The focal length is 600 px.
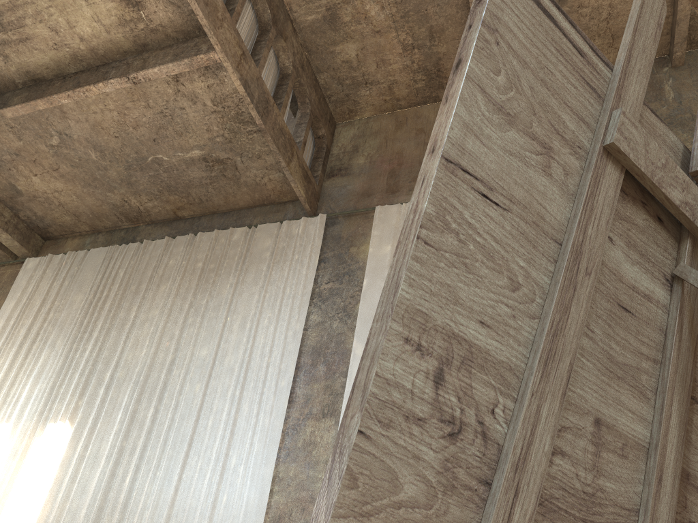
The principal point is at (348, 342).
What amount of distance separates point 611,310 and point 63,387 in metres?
12.1

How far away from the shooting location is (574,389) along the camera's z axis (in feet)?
1.82

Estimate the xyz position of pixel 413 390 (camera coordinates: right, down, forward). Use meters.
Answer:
(0.05, 0.04, 0.45)

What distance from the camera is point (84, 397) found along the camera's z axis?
1101 centimetres

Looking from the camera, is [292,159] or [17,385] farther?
[17,385]

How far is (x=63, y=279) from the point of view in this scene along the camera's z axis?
1308cm

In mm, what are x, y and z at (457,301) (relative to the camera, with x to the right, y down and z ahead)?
(87, -33, 481)

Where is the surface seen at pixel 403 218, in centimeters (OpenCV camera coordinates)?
(96, -219, 1062)

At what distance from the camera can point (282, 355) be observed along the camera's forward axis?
9875mm

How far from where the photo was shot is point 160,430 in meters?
9.93

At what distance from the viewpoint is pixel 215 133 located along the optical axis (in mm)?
10919

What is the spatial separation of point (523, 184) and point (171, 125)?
37.9ft

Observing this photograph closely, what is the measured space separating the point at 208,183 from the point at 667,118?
27.6 feet

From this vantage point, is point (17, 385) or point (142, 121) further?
point (17, 385)

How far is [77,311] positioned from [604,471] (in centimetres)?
1320

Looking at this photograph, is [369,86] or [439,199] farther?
[369,86]

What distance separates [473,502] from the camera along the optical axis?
47 centimetres

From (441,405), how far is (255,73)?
1038cm

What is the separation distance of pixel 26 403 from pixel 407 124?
9.26 meters

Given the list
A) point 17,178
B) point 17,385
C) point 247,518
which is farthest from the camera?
point 17,178

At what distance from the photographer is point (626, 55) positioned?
64cm

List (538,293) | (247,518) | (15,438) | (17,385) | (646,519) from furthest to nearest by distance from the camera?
(17,385) > (15,438) > (247,518) > (646,519) > (538,293)

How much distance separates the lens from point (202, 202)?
1257 centimetres
